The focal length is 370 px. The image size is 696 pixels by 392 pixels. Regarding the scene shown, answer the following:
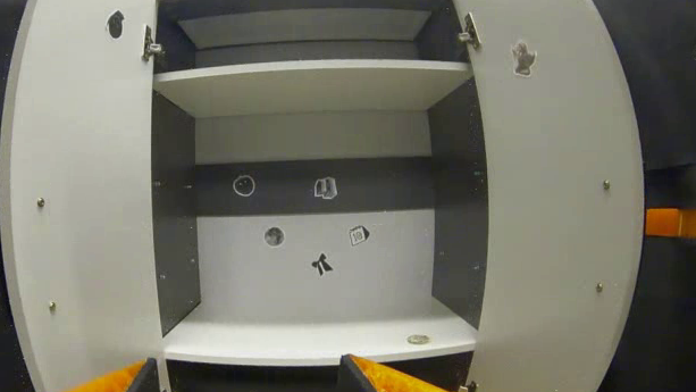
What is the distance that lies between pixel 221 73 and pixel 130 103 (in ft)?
0.472

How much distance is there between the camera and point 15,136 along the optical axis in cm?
17.5

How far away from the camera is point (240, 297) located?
0.674 metres

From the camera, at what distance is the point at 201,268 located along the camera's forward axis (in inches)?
26.13

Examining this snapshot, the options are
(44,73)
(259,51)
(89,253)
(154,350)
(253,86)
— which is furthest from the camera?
(259,51)

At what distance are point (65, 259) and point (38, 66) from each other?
192 mm

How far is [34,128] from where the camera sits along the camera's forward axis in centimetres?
19.7

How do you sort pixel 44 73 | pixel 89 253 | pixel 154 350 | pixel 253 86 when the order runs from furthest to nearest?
pixel 253 86 > pixel 154 350 > pixel 89 253 > pixel 44 73

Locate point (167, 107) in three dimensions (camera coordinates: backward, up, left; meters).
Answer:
(-0.518, 0.168, 0.284)

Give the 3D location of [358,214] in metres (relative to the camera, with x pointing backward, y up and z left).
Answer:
(-0.714, -0.040, -0.021)

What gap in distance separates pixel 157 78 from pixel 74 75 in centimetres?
20.5

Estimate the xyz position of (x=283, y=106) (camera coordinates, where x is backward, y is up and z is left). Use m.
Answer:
(-0.647, 0.189, 0.114)

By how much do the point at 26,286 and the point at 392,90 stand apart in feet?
1.933

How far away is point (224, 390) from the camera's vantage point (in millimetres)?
583

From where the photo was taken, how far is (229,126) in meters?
0.681

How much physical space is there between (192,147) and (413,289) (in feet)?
1.821

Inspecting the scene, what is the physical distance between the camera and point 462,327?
54.0 centimetres

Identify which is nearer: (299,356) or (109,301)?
(109,301)

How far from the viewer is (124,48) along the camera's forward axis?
0.339 meters

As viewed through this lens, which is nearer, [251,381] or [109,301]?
[109,301]

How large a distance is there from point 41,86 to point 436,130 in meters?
0.650

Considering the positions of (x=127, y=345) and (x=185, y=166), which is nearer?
(x=127, y=345)

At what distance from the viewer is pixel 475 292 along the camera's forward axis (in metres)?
0.521
